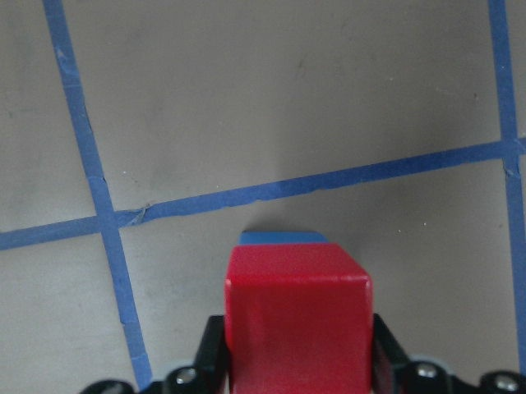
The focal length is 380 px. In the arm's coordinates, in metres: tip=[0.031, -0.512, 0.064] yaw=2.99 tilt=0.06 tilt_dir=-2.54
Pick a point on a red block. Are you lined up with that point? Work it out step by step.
Red block: pixel (298, 318)
Spot straight below the gripper: (292, 334)
Offset right in the image ≈ 0.001 m
Offset up in the image ≈ 0.016 m
Image right, in the arm's axes = (cos(yaw), sin(yaw)) = (cos(2.99), sin(2.99)) = (-0.989, 0.151)
Image up, in the arm's axes = (-sin(yaw), cos(yaw)) = (-0.151, -0.989)
Move = offset right × image right + offset up × image up = 0.001 × (-0.989, 0.151) + 0.016 × (-0.151, -0.989) = (-0.003, -0.016) m
Target = tip + move = (0.031, -0.512) + (-0.003, -0.016) = (0.028, -0.528) m
Distance to move = √((-0.003)² + (-0.016)²) = 0.016 m
Lined up (within 0.02 m)? 0.016 < 0.02, so yes
